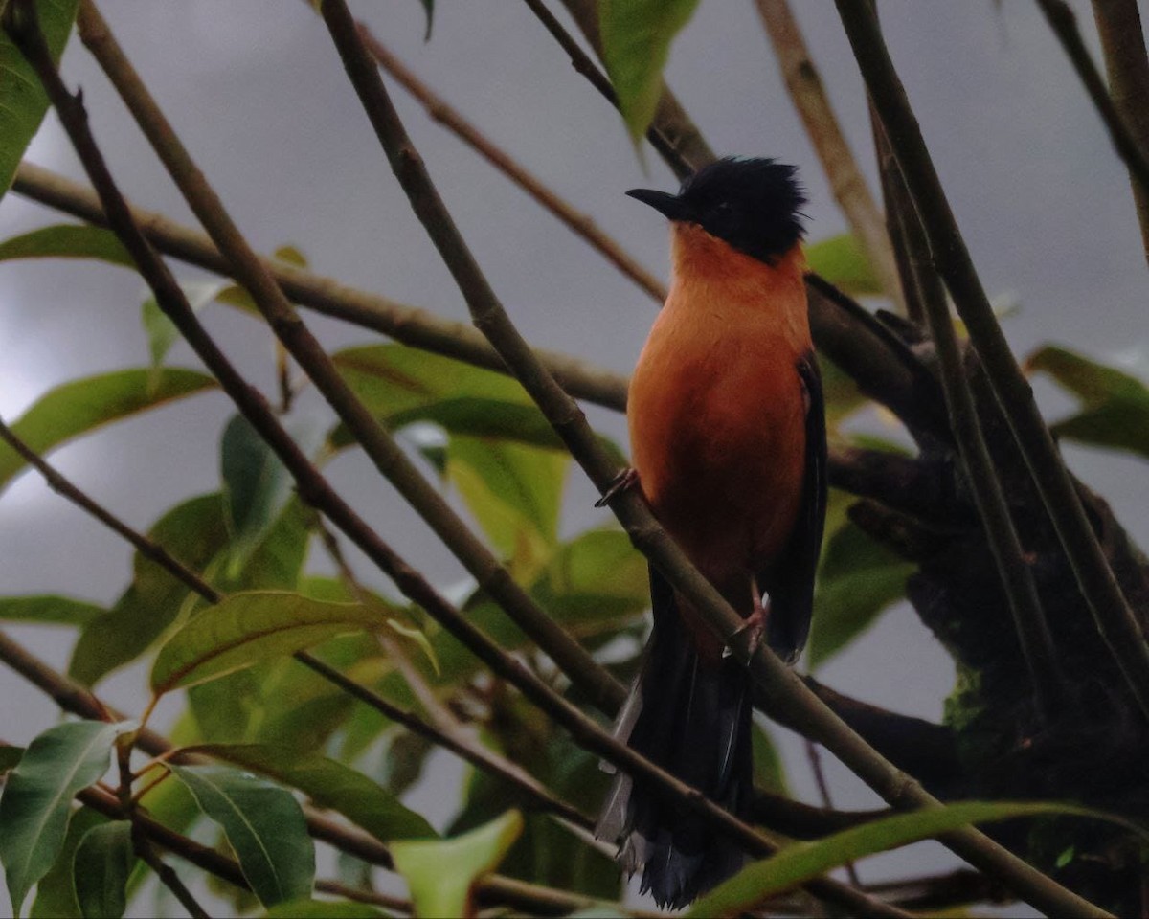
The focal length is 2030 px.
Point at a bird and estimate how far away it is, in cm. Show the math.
Pixel: (717, 502)
Endpoints: (683, 904), (757, 157)
Size in pixels = √((757 − 683)² + (904 − 157)²) = 751 px
Real size ≈ 20.5 cm
Distance from the camera = focal length × real size ÷ size in pixels = 2030 × 20.5 ÷ 751 = 55.4 cm
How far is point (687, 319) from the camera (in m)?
0.557
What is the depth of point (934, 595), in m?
0.552
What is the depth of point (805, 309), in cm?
55.8
